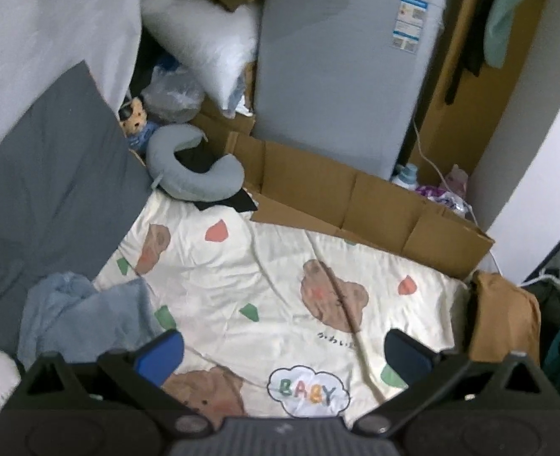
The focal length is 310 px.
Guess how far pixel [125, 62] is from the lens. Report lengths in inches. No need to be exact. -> about 25 inches
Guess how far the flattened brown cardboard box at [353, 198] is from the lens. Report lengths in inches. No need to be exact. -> about 34 inches
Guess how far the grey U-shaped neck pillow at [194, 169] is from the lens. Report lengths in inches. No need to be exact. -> about 33 inches
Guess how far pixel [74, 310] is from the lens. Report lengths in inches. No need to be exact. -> about 20 inches
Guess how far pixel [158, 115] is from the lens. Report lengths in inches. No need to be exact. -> about 32 inches
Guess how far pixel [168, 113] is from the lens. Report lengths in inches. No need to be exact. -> about 32 inches
